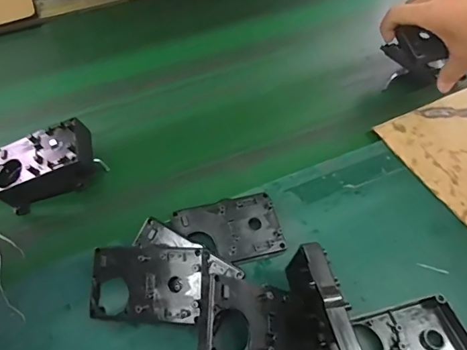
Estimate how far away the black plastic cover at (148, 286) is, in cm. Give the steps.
Endpoints: (91, 284), (201, 284)
Actual size ≈ 9.3 cm
Size in pixels = 201 - 91 = 110 px
Focal length ≈ 410 px
Depth = focal length × actual size / size in pixels = 410 × 9.3 / 110 = 34.7 cm
